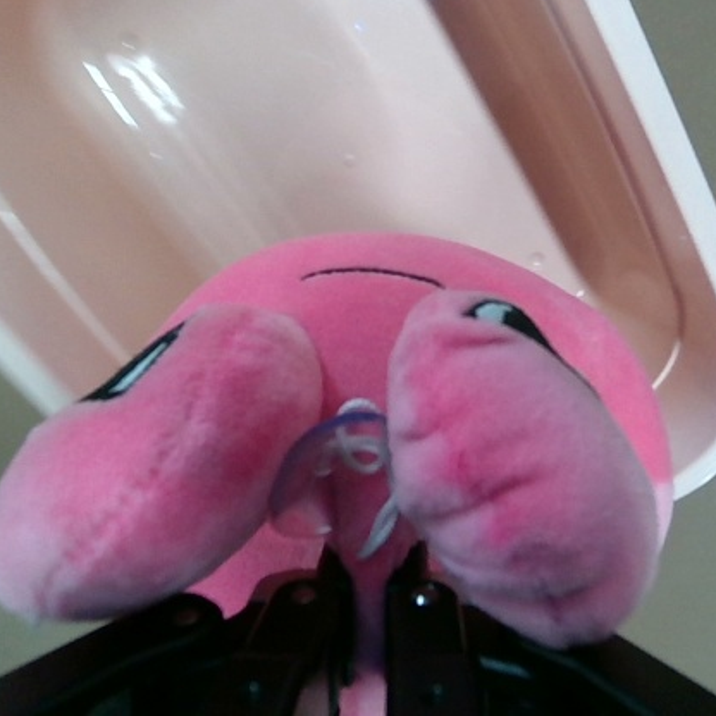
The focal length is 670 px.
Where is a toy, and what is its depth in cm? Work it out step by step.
Position in the image: (393, 407)
Edges: (71, 405), (670, 491)
Size in the image = √((670 − 71)² + (491 − 405)²) = 605 px
Physical size ≈ 11.7 cm
Distance = focal length × physical size ÷ size in the image = 670 × 11.7 ÷ 605 = 13.0 cm
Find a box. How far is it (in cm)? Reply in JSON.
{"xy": [630, 234], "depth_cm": 32.3}
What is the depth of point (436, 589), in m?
0.118
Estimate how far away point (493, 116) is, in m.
0.333
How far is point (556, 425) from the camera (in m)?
0.107
